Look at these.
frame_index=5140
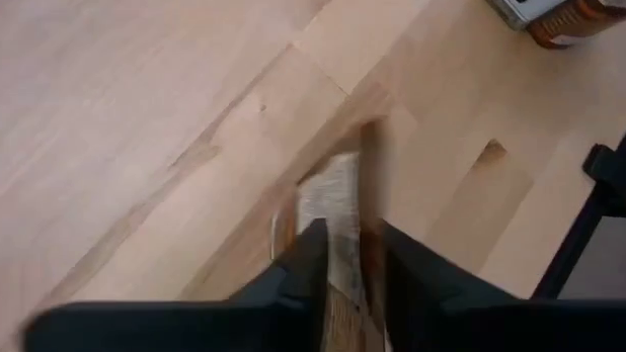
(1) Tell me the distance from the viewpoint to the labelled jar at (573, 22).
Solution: around 215 mm
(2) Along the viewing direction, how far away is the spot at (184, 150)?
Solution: around 175 mm
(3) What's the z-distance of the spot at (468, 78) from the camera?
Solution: around 224 mm
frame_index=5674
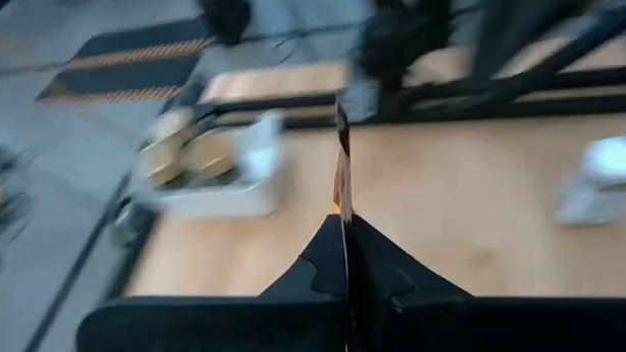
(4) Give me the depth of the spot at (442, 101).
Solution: around 503 mm
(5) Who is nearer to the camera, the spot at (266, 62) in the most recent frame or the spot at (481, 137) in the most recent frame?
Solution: the spot at (481, 137) in the most recent frame
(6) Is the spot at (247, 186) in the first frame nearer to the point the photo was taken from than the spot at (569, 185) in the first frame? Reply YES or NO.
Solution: YES
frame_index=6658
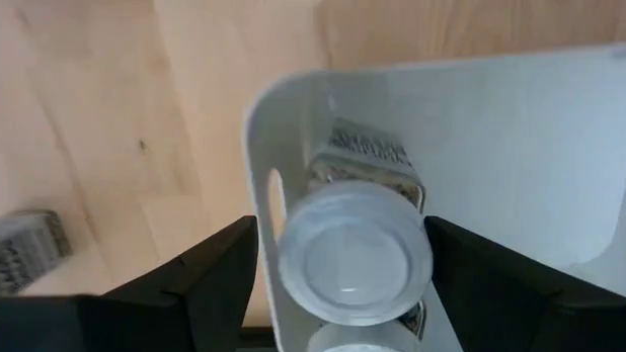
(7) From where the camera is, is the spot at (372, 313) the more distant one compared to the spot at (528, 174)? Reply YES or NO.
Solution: NO
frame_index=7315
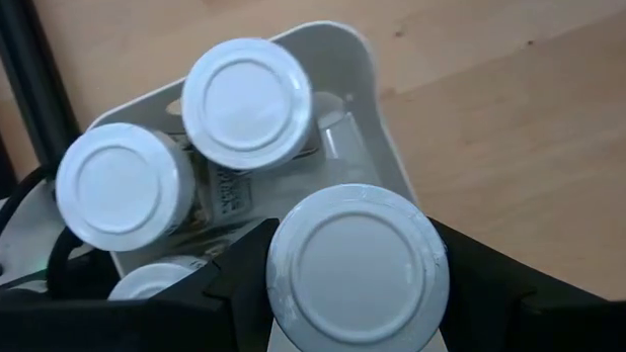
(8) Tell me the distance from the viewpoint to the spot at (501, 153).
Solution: around 215 mm
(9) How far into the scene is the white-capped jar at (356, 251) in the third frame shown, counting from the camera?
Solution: around 89 mm
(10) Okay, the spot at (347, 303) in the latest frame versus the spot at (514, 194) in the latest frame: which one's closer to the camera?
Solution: the spot at (347, 303) in the latest frame
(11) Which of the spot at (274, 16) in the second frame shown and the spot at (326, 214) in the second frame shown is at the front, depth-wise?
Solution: the spot at (326, 214) in the second frame shown
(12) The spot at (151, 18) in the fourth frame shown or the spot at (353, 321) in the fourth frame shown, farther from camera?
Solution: the spot at (151, 18) in the fourth frame shown
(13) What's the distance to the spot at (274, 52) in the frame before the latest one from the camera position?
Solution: around 180 mm
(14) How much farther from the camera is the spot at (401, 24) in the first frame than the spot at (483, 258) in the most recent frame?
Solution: 142 mm
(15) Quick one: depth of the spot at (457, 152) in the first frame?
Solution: around 217 mm
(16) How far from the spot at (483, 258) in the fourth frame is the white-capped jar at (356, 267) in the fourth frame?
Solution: around 28 mm
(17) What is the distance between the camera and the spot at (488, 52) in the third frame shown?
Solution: around 170 mm
